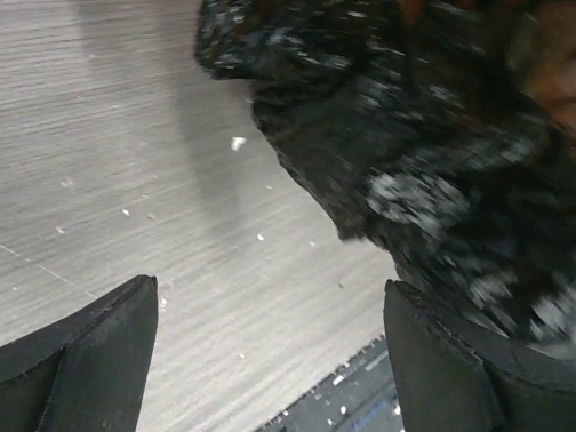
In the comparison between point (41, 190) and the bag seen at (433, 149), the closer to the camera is the bag seen at (433, 149).
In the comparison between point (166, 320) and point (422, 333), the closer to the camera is point (422, 333).
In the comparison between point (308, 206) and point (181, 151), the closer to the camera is point (181, 151).
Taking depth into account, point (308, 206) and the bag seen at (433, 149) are 0.175 meters apart.
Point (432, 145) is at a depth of 0.183 meters.
